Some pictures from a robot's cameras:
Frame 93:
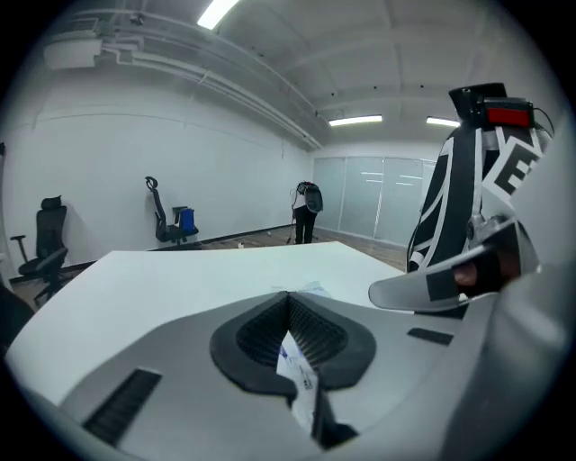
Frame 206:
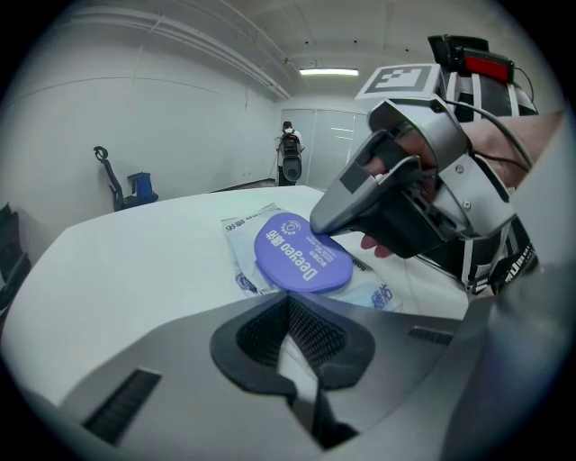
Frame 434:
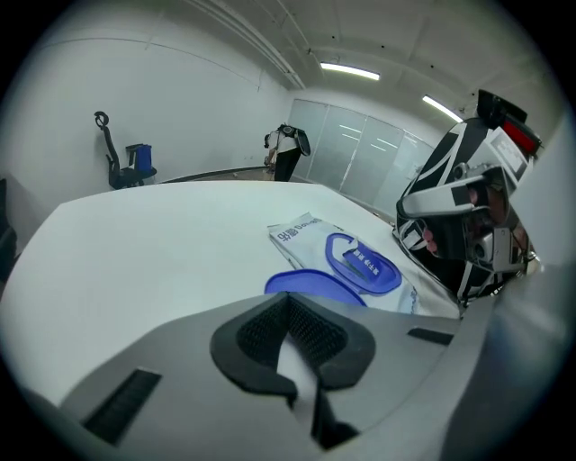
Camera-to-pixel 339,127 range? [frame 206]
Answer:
About 10.0 feet.
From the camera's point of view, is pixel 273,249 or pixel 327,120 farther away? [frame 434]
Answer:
Pixel 327,120.
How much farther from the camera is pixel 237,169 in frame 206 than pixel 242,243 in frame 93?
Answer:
1.8 feet.
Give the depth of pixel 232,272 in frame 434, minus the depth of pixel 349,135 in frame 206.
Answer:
-9.5 feet.
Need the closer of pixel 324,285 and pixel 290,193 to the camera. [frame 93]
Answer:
Pixel 324,285.
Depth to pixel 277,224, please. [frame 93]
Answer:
About 12.2 feet.
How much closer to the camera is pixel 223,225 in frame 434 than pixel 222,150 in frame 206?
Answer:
7.3 feet.
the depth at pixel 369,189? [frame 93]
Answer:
About 11.1 feet.
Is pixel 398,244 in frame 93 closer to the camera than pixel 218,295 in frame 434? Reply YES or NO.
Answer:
NO.
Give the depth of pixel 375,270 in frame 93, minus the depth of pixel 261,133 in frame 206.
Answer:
-9.6 feet.
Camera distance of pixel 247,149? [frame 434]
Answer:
About 9.8 feet.
